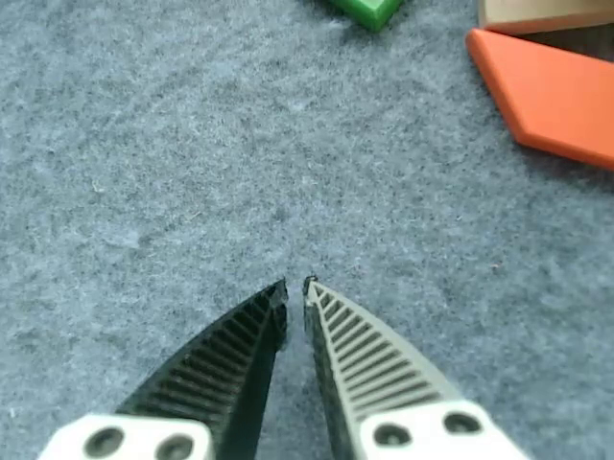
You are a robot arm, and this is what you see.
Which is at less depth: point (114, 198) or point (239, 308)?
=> point (239, 308)
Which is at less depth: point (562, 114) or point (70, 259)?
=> point (562, 114)
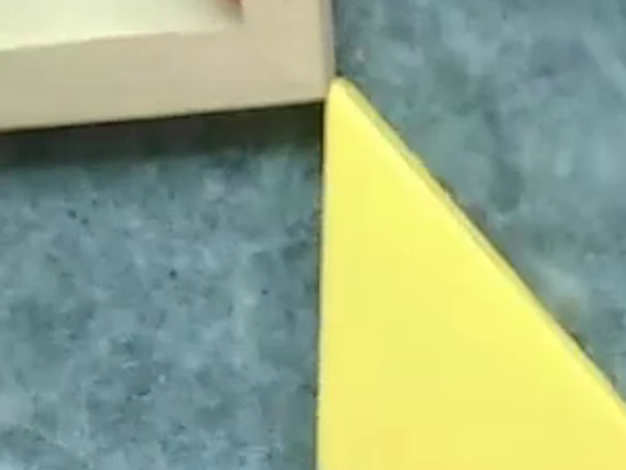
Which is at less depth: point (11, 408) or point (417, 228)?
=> point (417, 228)
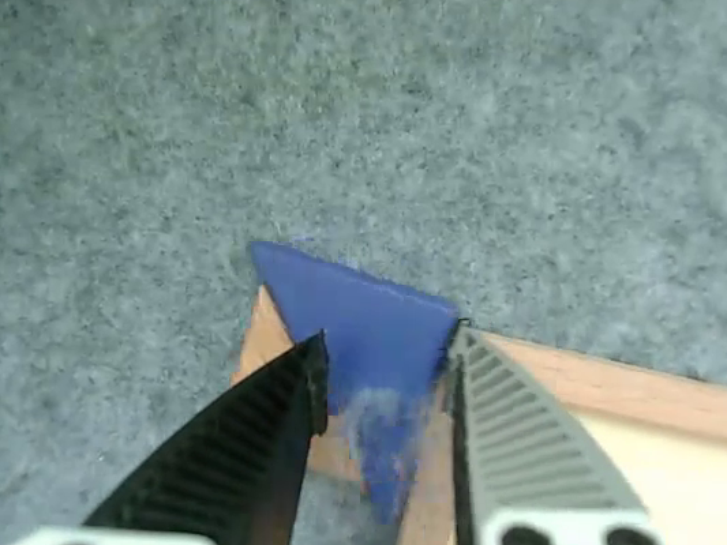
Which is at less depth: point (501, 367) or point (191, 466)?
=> point (191, 466)
